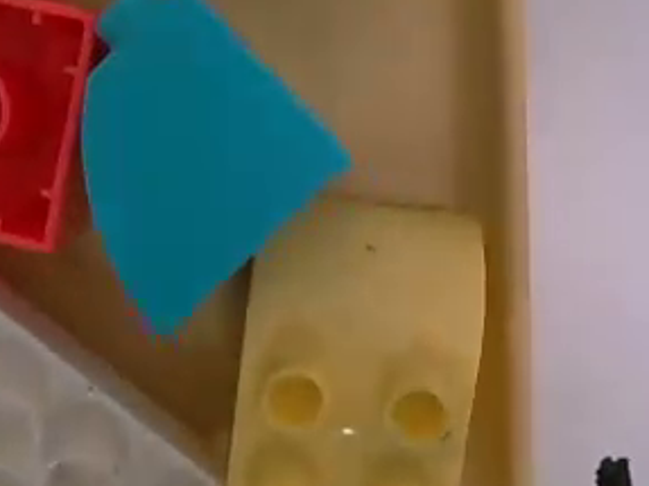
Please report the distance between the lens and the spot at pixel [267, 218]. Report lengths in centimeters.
About 10.6 cm.
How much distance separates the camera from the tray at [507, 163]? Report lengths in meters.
Looks like 0.137 m.
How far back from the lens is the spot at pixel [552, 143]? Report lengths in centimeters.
Maybe 13.9 cm.
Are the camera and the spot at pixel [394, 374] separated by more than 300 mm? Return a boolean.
false
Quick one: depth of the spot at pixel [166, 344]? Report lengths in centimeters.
The depth is 14.1 cm.
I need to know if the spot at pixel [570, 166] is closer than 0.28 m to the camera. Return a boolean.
true
